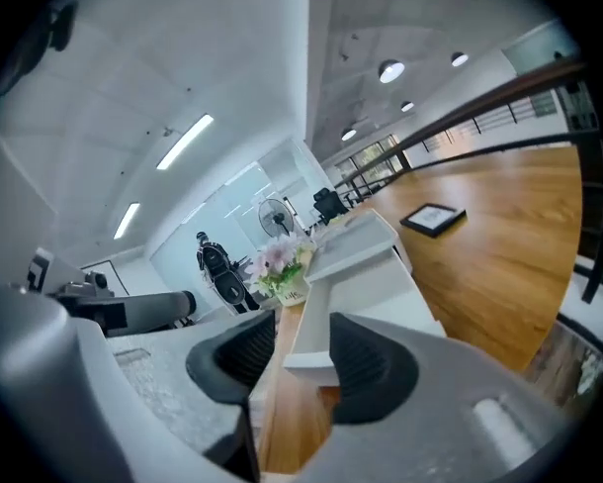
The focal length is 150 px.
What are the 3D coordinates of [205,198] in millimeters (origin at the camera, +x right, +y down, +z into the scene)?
(-2245, -1003, 3055)

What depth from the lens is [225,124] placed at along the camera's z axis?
2.42m

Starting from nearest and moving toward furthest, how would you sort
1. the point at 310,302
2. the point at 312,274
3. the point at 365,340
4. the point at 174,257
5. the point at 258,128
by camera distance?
the point at 365,340
the point at 310,302
the point at 312,274
the point at 258,128
the point at 174,257

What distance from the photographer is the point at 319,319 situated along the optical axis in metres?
0.23

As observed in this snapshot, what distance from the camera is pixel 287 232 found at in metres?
2.82

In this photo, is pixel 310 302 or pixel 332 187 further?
pixel 332 187

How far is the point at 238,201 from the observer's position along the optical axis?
10.147 ft

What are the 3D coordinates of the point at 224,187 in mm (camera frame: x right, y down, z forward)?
(-1727, -1217, 3044)

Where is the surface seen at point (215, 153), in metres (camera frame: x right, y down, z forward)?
(-1.919, -1.970, 2.803)

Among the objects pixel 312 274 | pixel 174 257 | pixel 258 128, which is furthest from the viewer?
pixel 174 257

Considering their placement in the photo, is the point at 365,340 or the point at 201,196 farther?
the point at 201,196

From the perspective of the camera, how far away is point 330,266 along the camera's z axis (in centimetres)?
27.9

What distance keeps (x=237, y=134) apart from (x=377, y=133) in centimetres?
536.8

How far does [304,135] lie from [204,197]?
8.666 ft

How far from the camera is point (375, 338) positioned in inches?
2.43

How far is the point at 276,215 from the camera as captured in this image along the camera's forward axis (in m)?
2.77

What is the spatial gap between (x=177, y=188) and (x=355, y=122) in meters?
5.98

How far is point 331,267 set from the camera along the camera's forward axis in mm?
277

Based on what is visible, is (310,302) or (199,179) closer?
(310,302)

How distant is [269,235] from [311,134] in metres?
2.27

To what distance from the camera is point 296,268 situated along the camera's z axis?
35.5 centimetres

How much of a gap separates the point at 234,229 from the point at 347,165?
198.86 inches

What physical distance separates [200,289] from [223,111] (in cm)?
422.7
